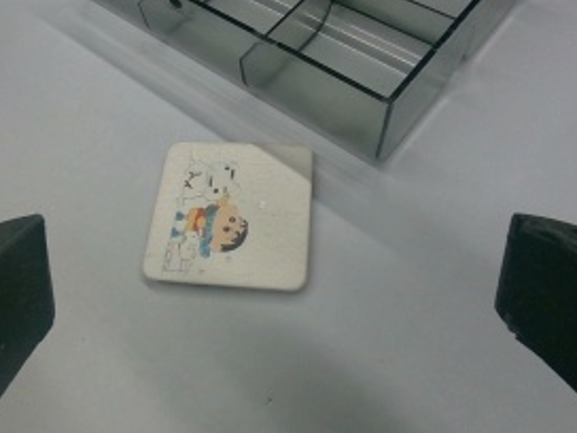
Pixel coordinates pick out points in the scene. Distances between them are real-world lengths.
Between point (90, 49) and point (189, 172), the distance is 3.8 in.
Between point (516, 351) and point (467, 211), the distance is 1.9 in.
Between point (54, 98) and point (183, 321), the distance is 4.9 in.
